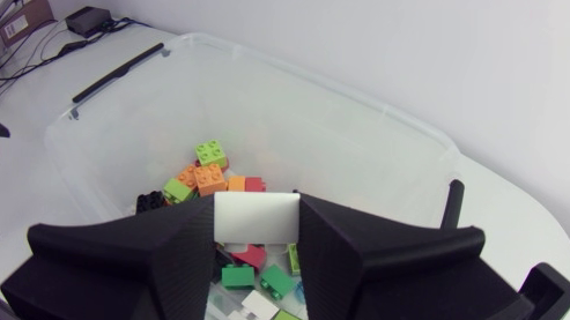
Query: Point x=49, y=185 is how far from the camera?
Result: 11.8 inches
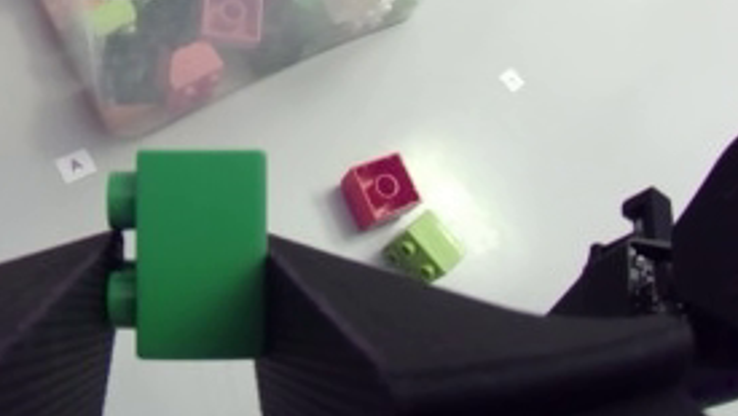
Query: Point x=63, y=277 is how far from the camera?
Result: 2.8 inches
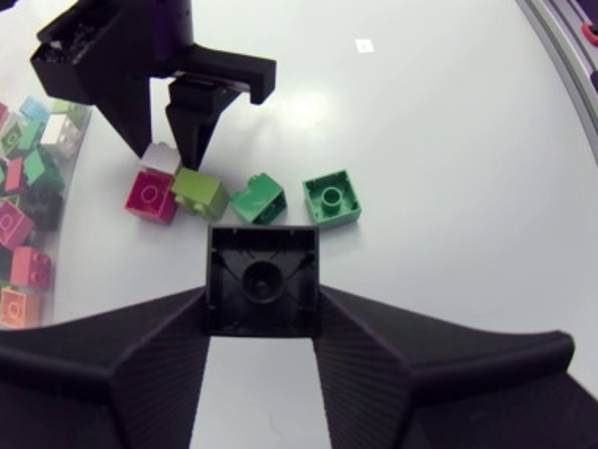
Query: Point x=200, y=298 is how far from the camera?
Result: 3.5 inches
